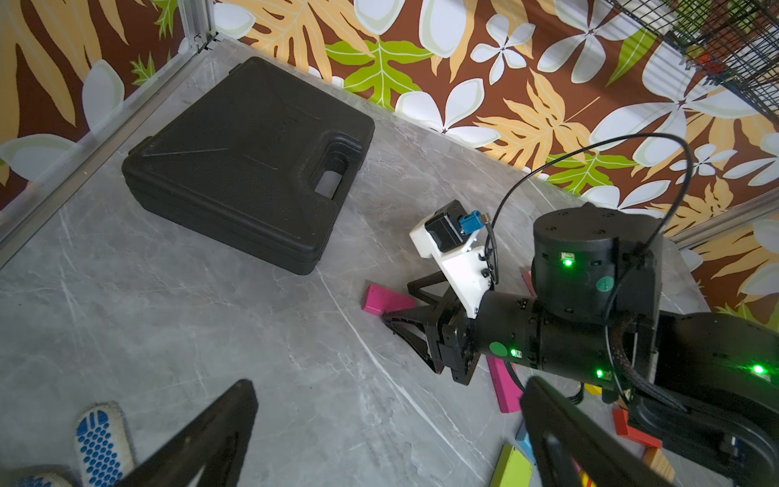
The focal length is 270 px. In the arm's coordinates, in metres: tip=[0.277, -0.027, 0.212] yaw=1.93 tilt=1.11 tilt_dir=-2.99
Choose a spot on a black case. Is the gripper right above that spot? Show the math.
Black case: at (248, 155)
Going straight down, the gripper lands at: (304, 421)
Error right in the picture ~ -0.103 m
Error up in the picture ~ 0.217 m
Picture right, in the arm's axes = (cos(yaw), sin(yaw)) = (cos(1.93), sin(1.93)) = (-0.352, 0.936)
Picture up, in the arm's axes = (-sin(yaw), cos(yaw)) = (-0.936, -0.352)
Move = error right * picture right + error up * picture up = -0.103 * (-0.352, 0.936) + 0.217 * (-0.936, -0.352) = (-0.167, -0.173) m
Target = tip + move = (0.277, -0.027) + (-0.167, -0.173) = (0.110, -0.200) m
Length of the move = sqrt((-0.167)**2 + (-0.173)**2) = 0.240 m
Lined up (within 0.02 m)? 0.240 >= 0.02, so no
